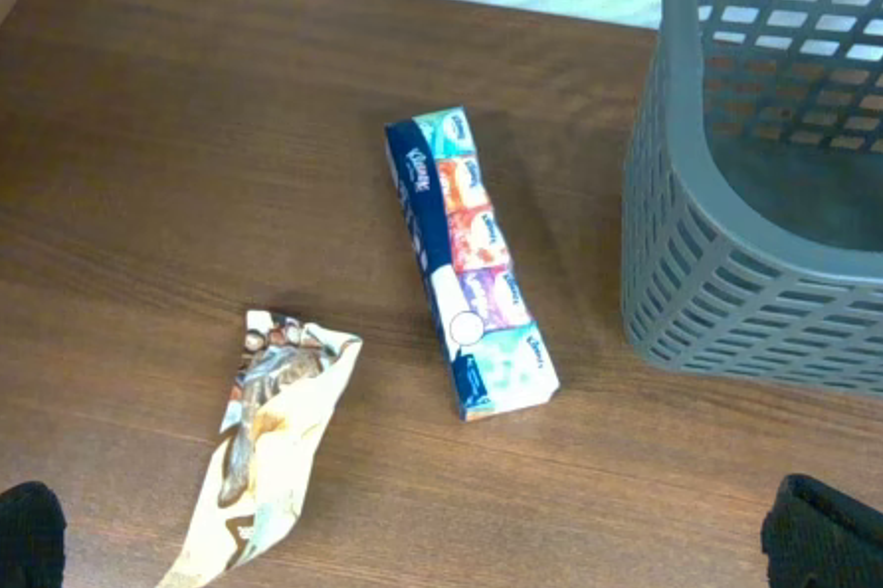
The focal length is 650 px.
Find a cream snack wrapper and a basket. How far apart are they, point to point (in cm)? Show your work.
Cream snack wrapper: pixel (299, 357), depth: about 47.9 cm
Basket: pixel (864, 48), depth: about 49.5 cm
Offset across the image: about 49.5 cm
Depth offset = 49.5 - 47.9 = 1.6 cm
Straight-line distance = sqrt(offset across the image^2 + depth offset^2) = sqrt(49.5^2 + 1.6^2) = 49.5 cm
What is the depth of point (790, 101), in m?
0.552
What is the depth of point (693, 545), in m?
0.480
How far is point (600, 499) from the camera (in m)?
0.492
